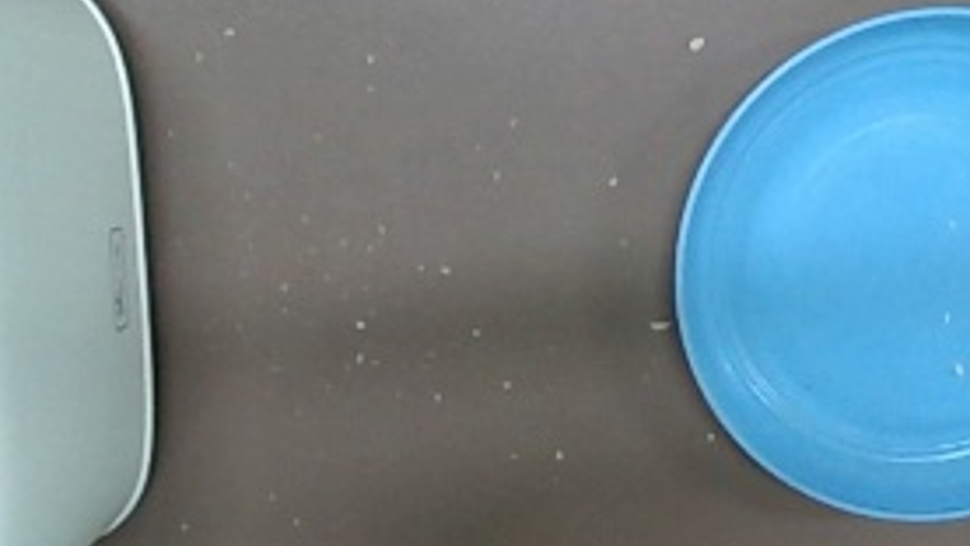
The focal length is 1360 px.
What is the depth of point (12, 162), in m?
0.412
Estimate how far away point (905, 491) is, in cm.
54.8
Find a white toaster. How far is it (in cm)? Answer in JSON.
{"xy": [1, 278], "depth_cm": 40.2}
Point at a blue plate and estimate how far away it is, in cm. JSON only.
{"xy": [933, 260], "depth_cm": 53.5}
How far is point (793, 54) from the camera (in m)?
0.521
